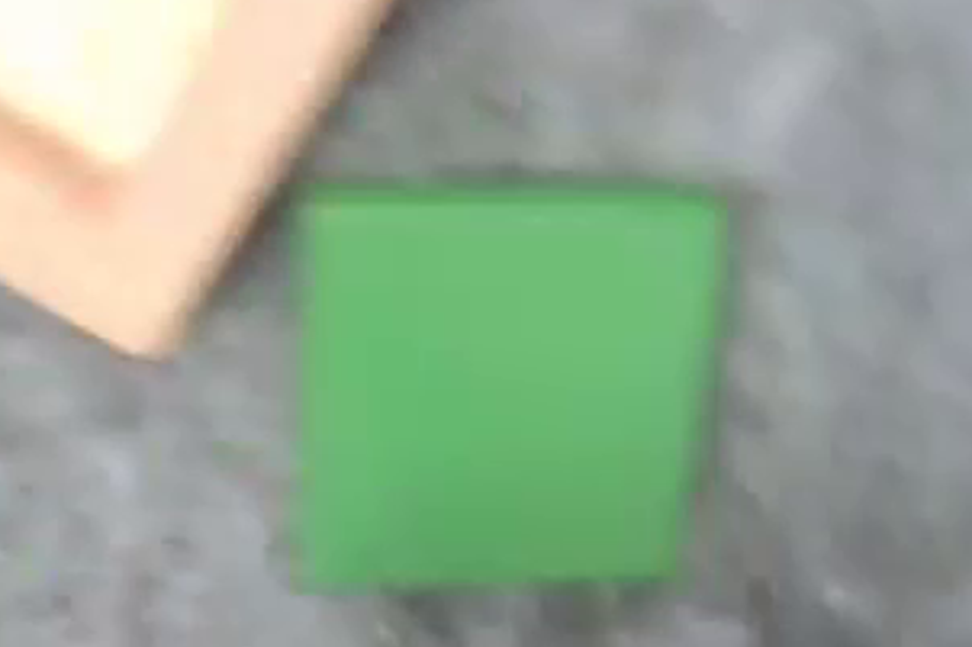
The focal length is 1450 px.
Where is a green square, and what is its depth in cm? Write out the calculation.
Pixel: (510, 378)
Edges: (300, 386), (716, 386)
Apparent size = 716 - 300 = 416 px
Actual size ≈ 3.7 cm
Distance from the camera = focal length * actual size / apparent size = 1450 * 3.7 / 416 = 12.9 cm
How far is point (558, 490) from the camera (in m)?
0.13
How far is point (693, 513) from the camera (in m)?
0.14
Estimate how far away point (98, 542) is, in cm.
14.3
